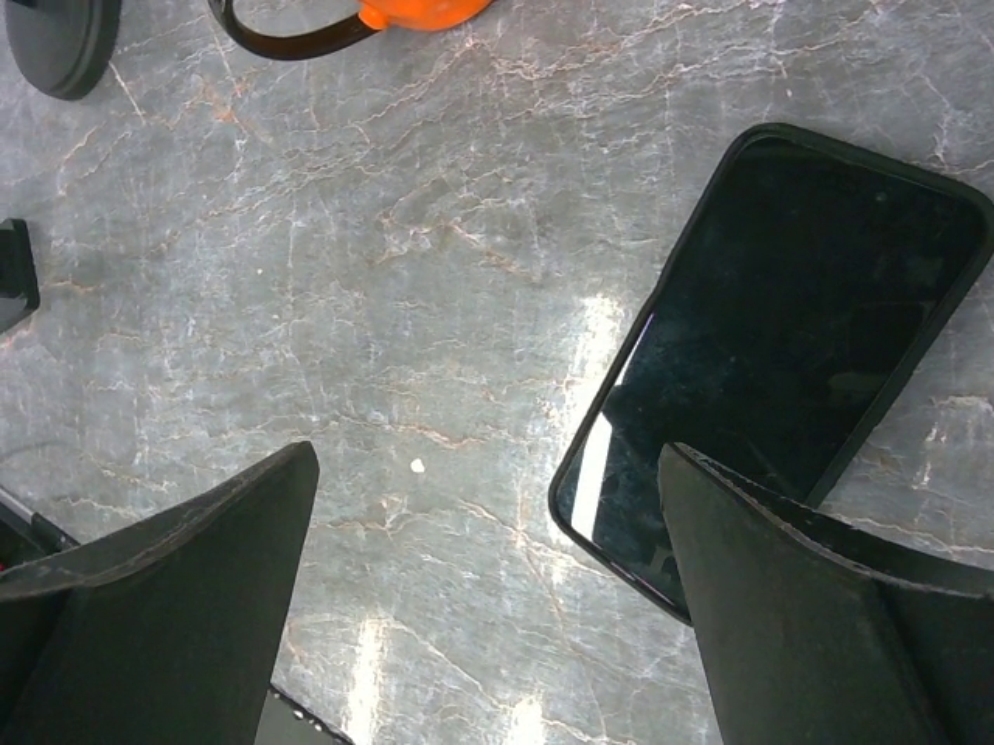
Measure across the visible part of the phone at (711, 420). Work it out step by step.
Actual size ≈ 15.0 cm
Edges: (612, 569), (889, 158)
Size in pixels = √((889 − 612)² + (569 − 158)²) = 496 px
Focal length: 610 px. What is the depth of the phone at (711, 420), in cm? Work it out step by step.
Distance from the camera = focal length × actual size ÷ size in pixels = 610 × 15.0 ÷ 496 = 18.4 cm
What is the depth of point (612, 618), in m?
0.223
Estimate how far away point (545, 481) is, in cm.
23.4
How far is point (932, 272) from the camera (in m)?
0.158
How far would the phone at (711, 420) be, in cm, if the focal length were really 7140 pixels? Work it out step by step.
Distance from the camera = focal length × actual size ÷ size in pixels = 7140 × 15.0 ÷ 496 = 215.9 cm
